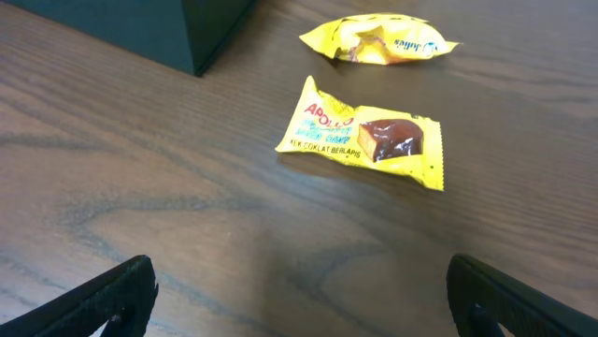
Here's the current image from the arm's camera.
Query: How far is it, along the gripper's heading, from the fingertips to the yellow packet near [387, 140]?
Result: approximately 0.113 metres
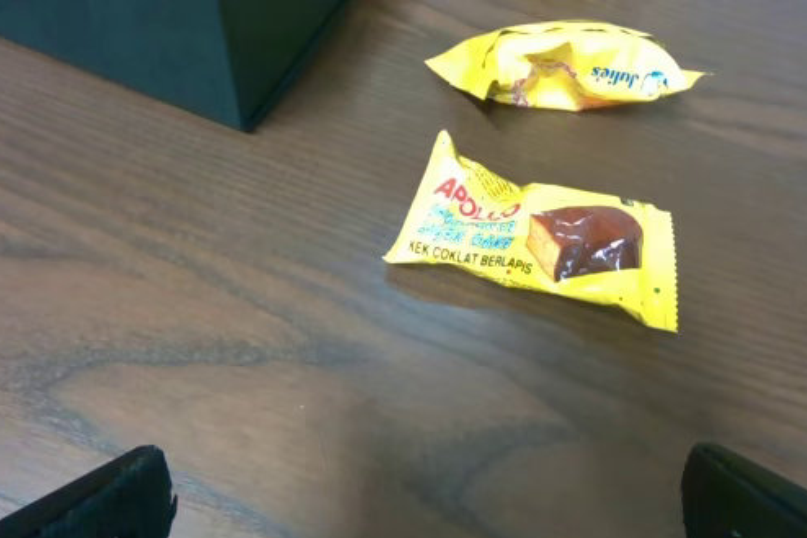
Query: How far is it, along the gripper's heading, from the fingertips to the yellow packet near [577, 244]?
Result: approximately 0.113 metres
